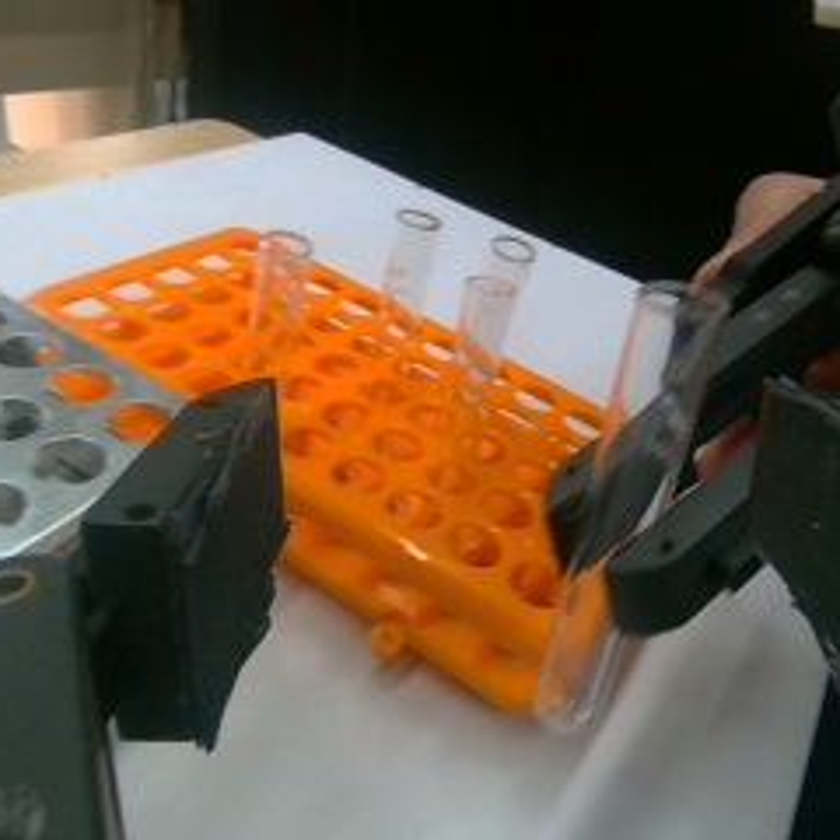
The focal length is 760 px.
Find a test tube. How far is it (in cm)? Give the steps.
Position in the image: (680, 313)
Opposite edges: (584, 496), (655, 517)
Apparent size = sqrt((655 - 584)**2 + (517 - 496)**2) = 74 px
Physical size ~ 1.3 cm
Depth = focal length * physical size / apparent size = 760 * 1.3 / 74 = 13.4 cm
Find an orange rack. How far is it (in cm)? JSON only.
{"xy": [418, 540], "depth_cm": 22.7}
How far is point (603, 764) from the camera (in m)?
0.236
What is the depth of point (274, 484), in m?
0.098
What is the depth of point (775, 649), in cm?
29.0
